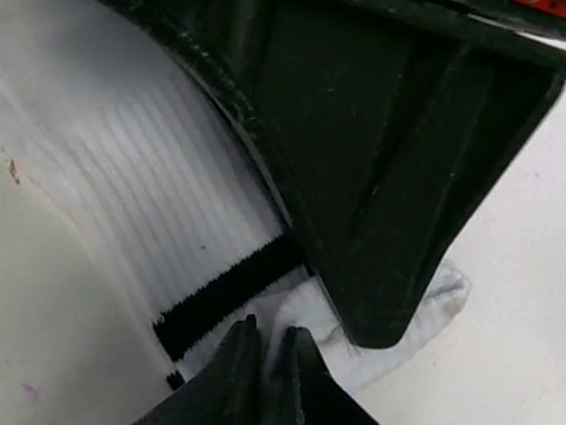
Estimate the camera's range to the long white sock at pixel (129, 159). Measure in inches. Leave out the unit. 6.3
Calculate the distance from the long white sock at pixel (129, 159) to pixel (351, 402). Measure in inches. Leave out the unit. 3.5
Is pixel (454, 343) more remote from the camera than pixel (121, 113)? yes
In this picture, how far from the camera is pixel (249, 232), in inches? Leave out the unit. 6.6
